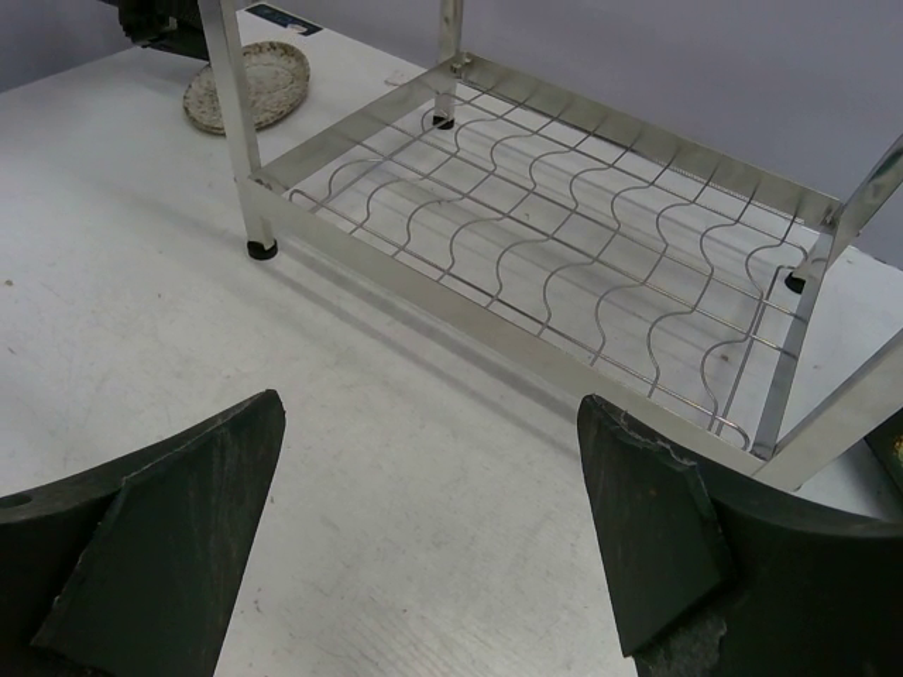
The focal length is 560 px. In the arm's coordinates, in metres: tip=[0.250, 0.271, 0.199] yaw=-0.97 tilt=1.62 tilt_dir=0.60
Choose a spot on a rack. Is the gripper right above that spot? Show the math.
Rack: pixel (635, 264)
Going straight down, the gripper lands at: (410, 611)
Gap right in the image ≈ 0.177 m
Gap up in the image ≈ 0.281 m
Image right, in the arm's axes = (cos(yaw), sin(yaw)) = (cos(-0.97), sin(-0.97)) = (0.565, -0.825)
Image up, in the arm's axes = (-sin(yaw), cos(yaw)) = (0.825, 0.565)
Move = gap right × image right + gap up × image up = 0.177 × (0.565, -0.825) + 0.281 × (0.825, 0.565) = (0.332, 0.013) m
Goal = tip + move = (0.250, 0.271) + (0.332, 0.013) = (0.582, 0.284) m
Length of the move = √(0.332² + 0.013²) = 0.332 m
Lined up (within 0.02 m)? 0.332 ≥ 0.02, so no
